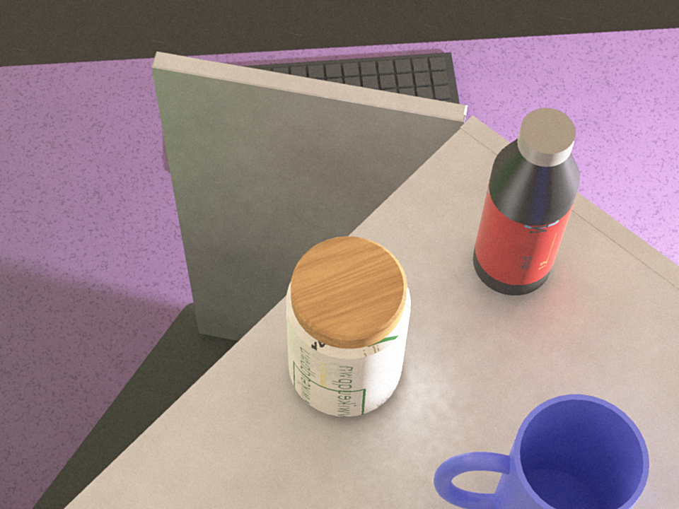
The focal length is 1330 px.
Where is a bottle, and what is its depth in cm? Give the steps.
Location: (527, 204)
Opposite edges: (487, 188), (569, 214)
Size in pixels = √((569 − 487)² + (214 − 188)²) = 86 px
Real size ≈ 5.0 cm
Distance from the camera = focal length × real size / size in pixels = 1330 × 5.0 / 86 = 77.3 cm
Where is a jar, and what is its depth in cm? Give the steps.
Location: (346, 325)
Opposite edges: (287, 326), (407, 326)
Size in pixels = 407 − 287 = 120 px
Real size ≈ 6.6 cm
Distance from the camera = focal length × real size / size in pixels = 1330 × 6.6 / 120 = 73.2 cm
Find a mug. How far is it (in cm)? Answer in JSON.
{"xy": [559, 461], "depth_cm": 77.3}
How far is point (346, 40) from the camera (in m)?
2.356
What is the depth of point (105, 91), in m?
1.448
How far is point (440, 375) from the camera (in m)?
0.818
